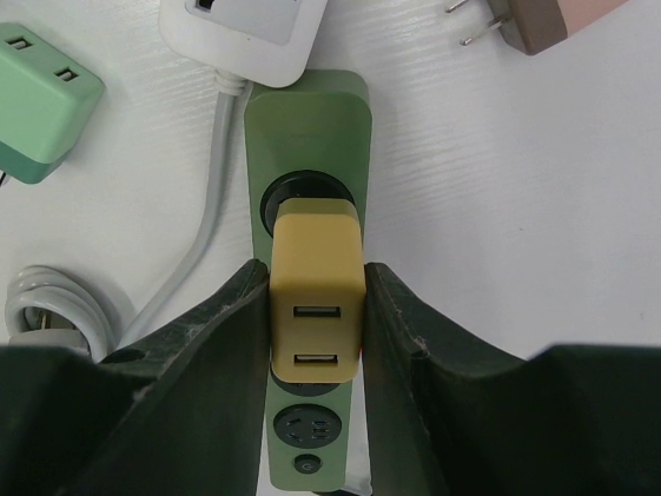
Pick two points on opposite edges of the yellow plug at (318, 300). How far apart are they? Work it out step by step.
Actual span ≈ 5.5 cm
Endpoints: (318, 199), (318, 382)
Span in the image = 382 - 199 = 183 px
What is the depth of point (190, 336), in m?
0.082
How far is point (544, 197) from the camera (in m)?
0.206
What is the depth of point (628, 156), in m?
0.195
